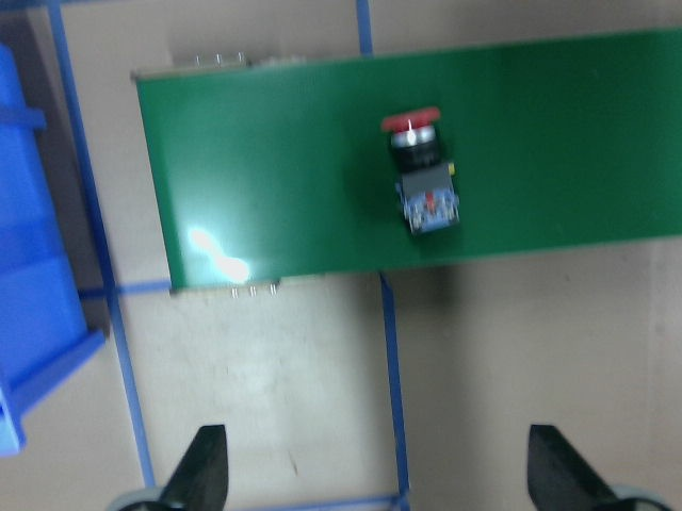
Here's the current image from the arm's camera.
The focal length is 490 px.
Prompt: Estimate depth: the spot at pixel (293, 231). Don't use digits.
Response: Thirty-five centimetres.

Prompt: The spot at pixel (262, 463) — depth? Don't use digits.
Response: Forty-six centimetres.

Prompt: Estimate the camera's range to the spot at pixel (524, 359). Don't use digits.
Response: Forty-five centimetres.

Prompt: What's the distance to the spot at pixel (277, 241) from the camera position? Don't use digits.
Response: Thirty-five centimetres.

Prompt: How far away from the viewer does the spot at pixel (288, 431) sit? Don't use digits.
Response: Forty-six centimetres.

